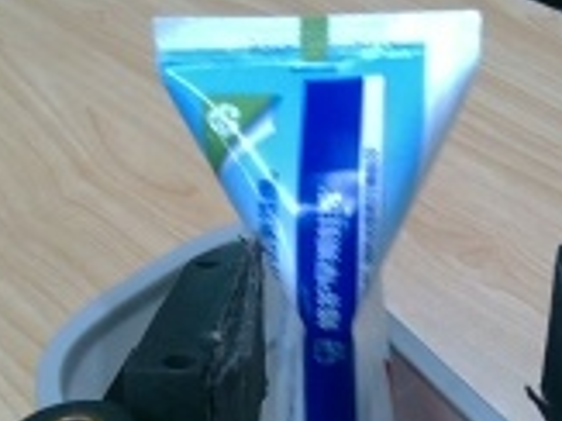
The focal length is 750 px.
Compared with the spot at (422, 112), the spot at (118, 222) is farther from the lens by 23.7 cm.
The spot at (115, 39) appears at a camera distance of 47.0 cm.
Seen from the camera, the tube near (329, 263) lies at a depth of 12.6 cm.
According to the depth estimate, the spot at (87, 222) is 36.7 cm from the camera.
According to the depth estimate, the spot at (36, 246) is 36.2 cm from the camera.
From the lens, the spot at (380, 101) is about 12.9 cm away.
